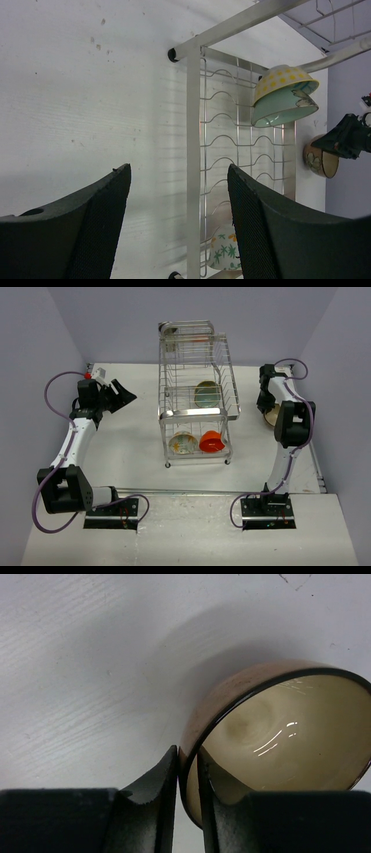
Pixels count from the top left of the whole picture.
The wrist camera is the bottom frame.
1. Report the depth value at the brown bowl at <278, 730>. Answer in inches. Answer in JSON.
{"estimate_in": 7.3}
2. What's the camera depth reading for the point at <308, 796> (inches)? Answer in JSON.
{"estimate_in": 1.3}
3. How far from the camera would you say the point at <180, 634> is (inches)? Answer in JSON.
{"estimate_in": 5.9}
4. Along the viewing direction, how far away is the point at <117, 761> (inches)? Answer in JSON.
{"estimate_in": 7.4}
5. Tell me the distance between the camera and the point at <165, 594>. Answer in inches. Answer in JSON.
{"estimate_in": 5.3}
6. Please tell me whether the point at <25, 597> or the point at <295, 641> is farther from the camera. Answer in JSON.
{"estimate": "point at <295, 641>"}
